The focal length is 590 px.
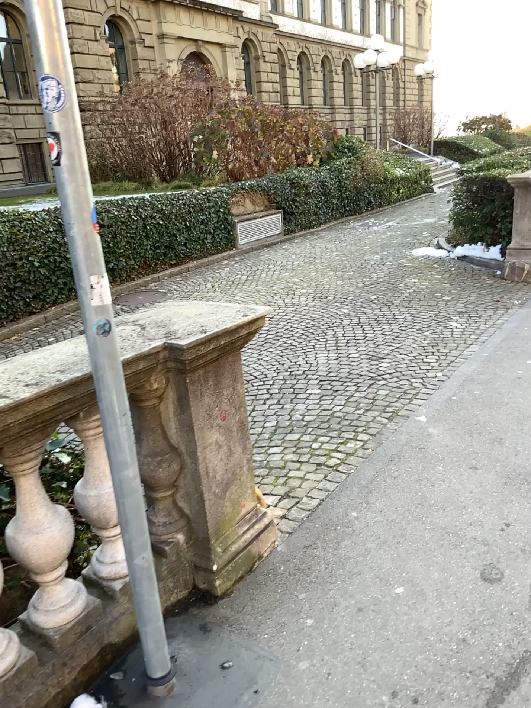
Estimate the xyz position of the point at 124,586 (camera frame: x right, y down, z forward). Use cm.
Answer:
(-48, 79, 202)

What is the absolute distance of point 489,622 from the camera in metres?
2.12

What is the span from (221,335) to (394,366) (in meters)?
2.95

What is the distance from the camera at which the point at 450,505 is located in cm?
283

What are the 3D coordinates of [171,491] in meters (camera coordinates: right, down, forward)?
(-0.35, 0.51, 2.18)

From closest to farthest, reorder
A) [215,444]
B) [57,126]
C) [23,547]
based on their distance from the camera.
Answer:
1. [57,126]
2. [23,547]
3. [215,444]

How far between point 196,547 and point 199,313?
916 millimetres

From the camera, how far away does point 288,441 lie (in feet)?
12.0

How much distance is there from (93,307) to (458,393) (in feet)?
10.8

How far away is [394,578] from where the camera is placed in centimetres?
235

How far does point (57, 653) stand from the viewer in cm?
182

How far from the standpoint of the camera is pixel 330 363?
4963 millimetres

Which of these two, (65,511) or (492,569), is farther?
(492,569)

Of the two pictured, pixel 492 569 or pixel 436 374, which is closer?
pixel 492 569

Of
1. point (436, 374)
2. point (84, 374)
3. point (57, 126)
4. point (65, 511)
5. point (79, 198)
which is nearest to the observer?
point (57, 126)

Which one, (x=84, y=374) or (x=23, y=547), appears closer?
(x=84, y=374)

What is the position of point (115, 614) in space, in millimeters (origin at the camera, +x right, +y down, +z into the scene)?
(-499, 865, 1975)

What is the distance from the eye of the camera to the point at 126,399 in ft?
6.80

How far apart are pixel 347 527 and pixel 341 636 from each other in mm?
652

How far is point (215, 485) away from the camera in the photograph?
2318mm

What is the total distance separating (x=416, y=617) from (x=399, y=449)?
1.35 metres

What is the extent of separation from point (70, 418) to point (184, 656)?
0.92 meters

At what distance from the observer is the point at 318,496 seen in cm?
299
